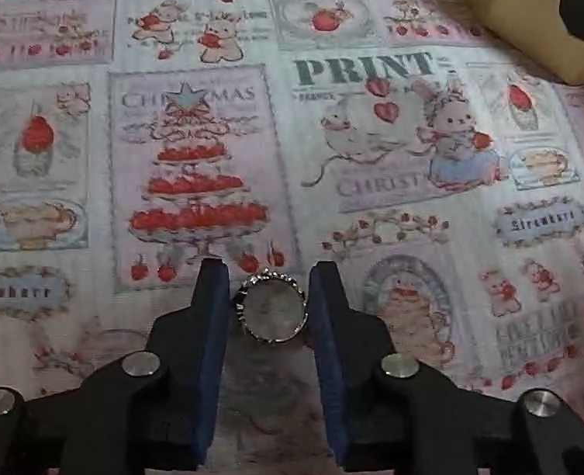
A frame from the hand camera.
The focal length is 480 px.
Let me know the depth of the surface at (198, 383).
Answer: 7.9 centimeters
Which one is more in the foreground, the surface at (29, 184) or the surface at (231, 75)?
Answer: the surface at (29, 184)
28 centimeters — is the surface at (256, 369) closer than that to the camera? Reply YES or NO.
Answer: YES
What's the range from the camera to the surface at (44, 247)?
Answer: 12.3 centimeters
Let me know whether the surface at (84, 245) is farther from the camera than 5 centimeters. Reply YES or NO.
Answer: YES
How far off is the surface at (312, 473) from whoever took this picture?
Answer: 11.6 centimeters
